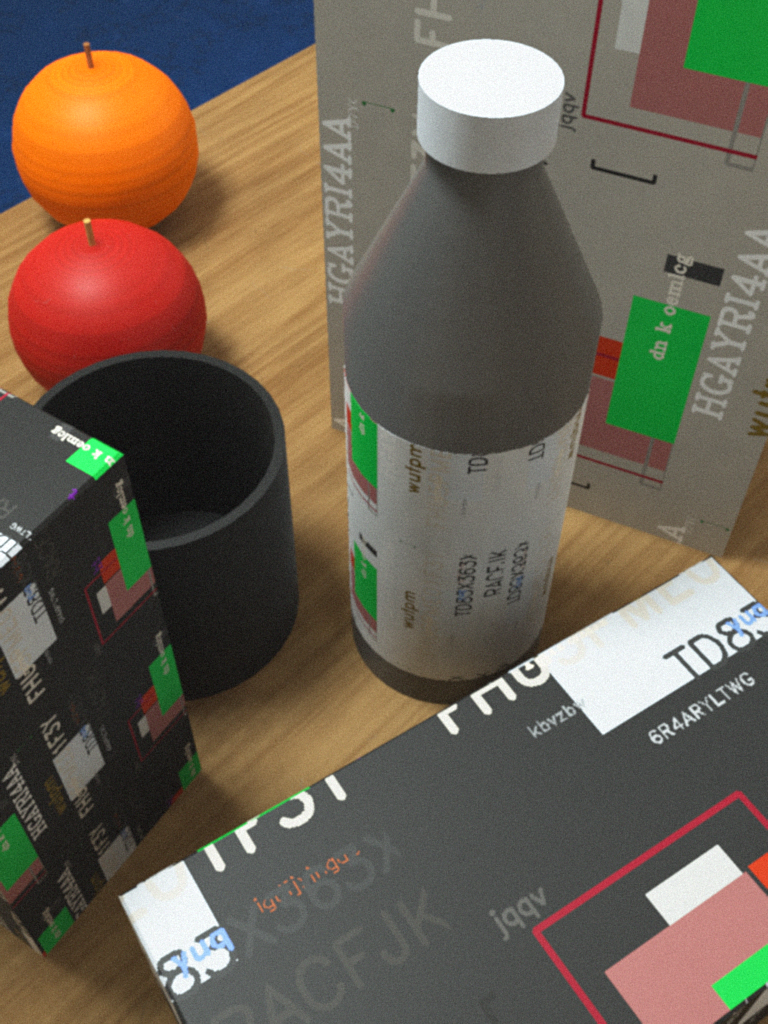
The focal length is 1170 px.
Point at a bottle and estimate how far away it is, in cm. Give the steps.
Pixel: (466, 382)
Edge pixels: (344, 348), (588, 394)
Size in the image = √((588 − 344)² + (394 − 348)²) = 248 px
Real size ≈ 6.1 cm
Distance from the camera = focal length × real size / size in the image = 1170 × 6.1 / 248 = 28.8 cm
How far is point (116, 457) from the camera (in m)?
0.25
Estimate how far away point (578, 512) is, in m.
0.43
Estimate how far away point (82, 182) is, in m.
0.48
